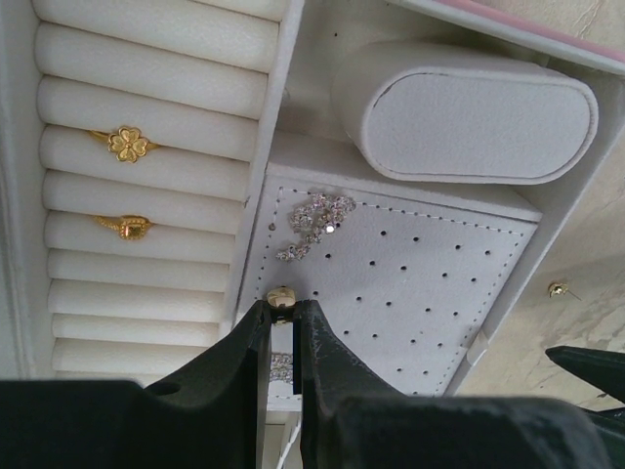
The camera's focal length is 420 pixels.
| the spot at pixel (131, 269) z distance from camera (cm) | 14 |
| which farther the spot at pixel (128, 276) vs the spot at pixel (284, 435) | spot at pixel (284, 435) |
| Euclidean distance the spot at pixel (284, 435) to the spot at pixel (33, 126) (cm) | 17 |
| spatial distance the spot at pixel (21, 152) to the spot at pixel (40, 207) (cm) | 2 |
